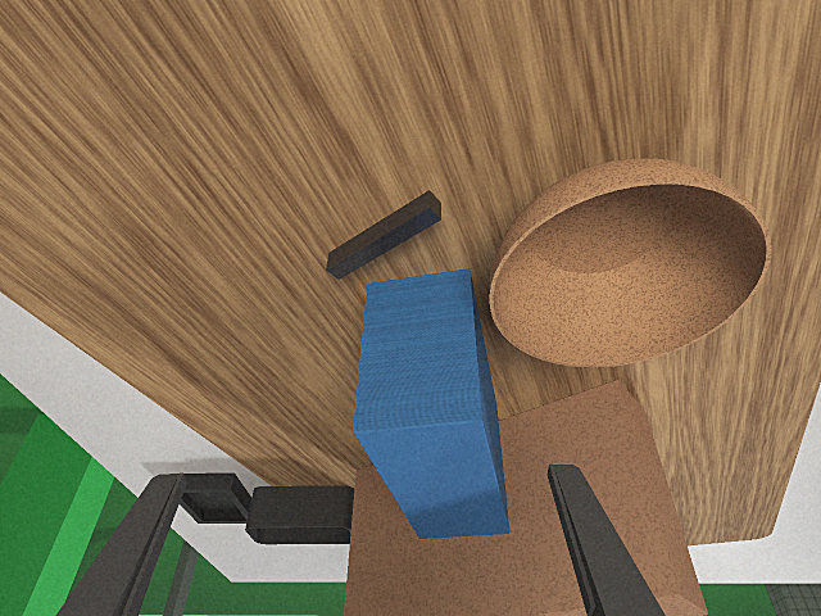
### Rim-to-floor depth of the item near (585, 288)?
Around 0.040 meters.

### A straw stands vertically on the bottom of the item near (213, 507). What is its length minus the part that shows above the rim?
Around 0.008 meters.

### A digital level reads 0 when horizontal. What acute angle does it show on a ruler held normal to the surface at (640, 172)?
Around 8 degrees.

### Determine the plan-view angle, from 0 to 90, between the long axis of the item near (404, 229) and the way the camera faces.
Around 51 degrees.

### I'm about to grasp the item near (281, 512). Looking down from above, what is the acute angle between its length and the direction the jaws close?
Around 4 degrees.

